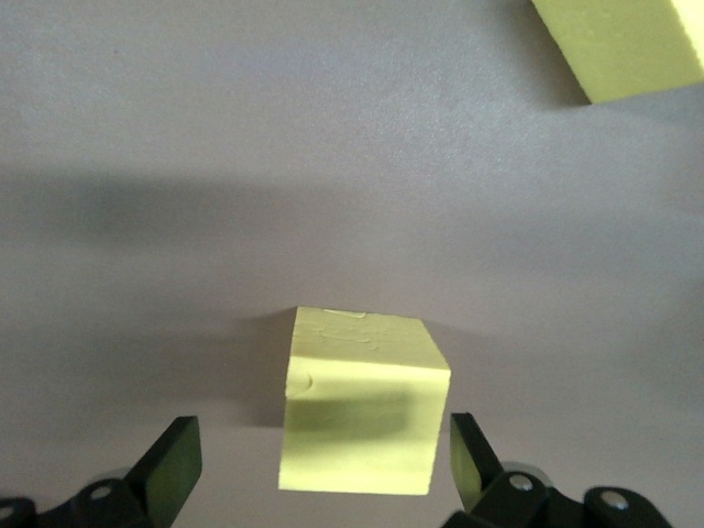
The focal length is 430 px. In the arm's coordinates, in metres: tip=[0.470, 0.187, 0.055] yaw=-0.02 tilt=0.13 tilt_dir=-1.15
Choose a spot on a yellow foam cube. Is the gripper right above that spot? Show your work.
Yellow foam cube: at (367, 378)
Going straight down, the gripper lands at: (326, 420)
Offset right in the picture ≈ 0.017 m
Offset up in the picture ≈ 0.016 m
Picture right, in the arm's axes = (cos(yaw), sin(yaw)) = (cos(-0.02), sin(-0.02)) = (1.000, -0.020)
Picture up, in the arm's axes = (-sin(yaw), cos(yaw)) = (0.020, 1.000)
Move = offset right * picture right + offset up * picture up = 0.017 * (1.000, -0.020) + 0.016 * (0.020, 1.000) = (0.017, 0.016) m
New position = tip + move = (0.470, 0.187) + (0.017, 0.016) = (0.487, 0.203) m
Length of the move = sqrt(0.017^2 + 0.016^2) = 0.023 m
Lined up (within 0.02 m)? 0.023 >= 0.02, so no
